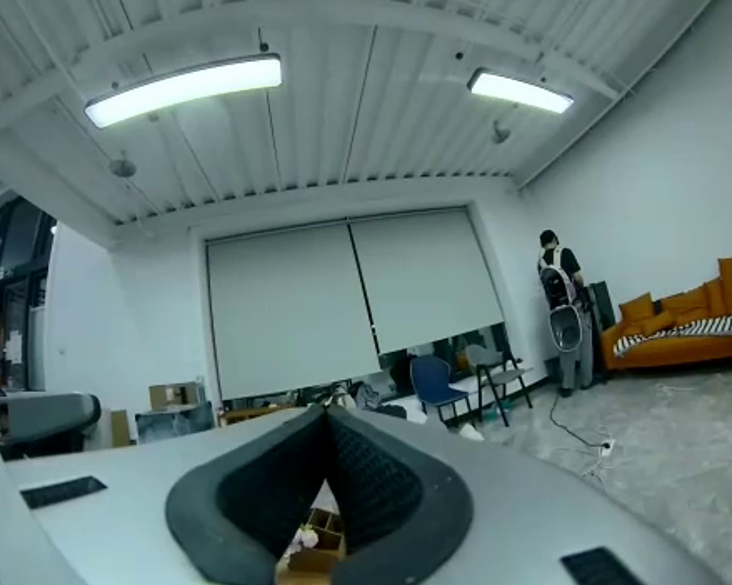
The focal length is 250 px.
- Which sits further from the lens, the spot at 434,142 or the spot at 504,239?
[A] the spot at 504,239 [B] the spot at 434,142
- A
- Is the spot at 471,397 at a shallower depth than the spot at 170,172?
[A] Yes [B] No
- B
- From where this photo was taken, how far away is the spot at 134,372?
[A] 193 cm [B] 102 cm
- A
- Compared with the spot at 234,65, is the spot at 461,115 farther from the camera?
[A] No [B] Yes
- B
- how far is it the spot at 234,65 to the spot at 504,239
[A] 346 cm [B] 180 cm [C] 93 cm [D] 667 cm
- A
